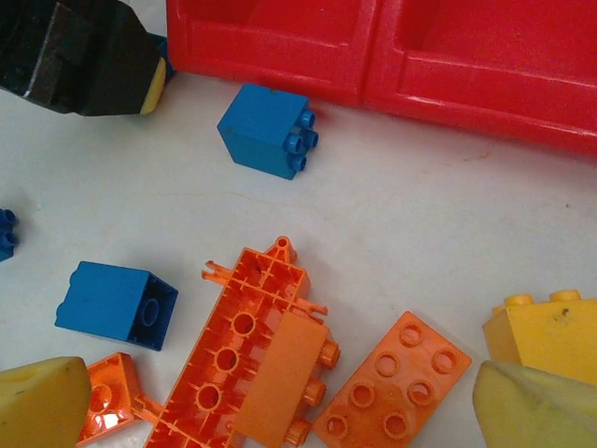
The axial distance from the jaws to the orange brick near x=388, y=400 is 4.0 cm.
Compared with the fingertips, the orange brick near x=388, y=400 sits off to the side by 4.3 cm right.
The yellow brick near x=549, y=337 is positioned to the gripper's right.
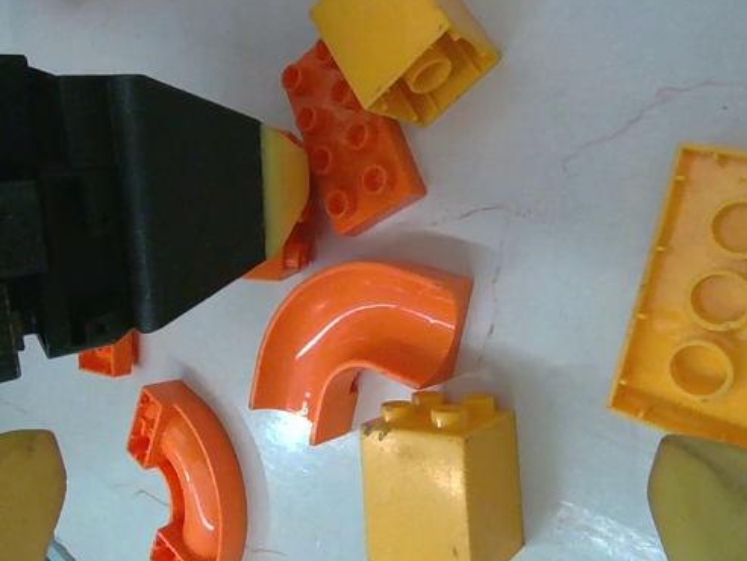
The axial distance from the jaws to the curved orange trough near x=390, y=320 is 8.2 cm.
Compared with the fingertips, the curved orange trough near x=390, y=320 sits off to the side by 1.0 cm right.
